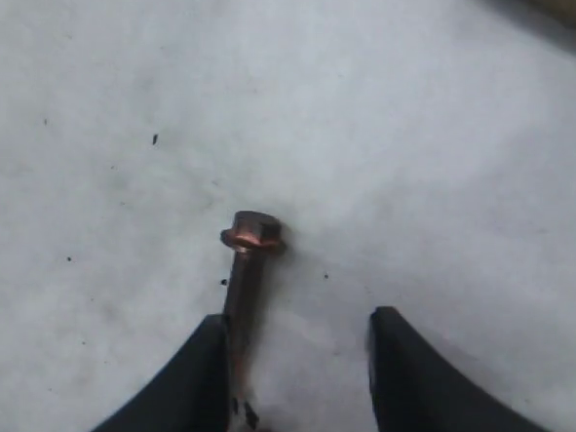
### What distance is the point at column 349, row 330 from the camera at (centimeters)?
15.8 cm

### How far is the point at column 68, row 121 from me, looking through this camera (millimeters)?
160 mm

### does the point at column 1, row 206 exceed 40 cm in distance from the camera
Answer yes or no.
No

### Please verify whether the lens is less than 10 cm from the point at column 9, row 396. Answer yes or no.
No

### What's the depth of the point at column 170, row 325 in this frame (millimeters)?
165 mm

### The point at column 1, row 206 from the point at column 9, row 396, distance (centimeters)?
6.8 cm

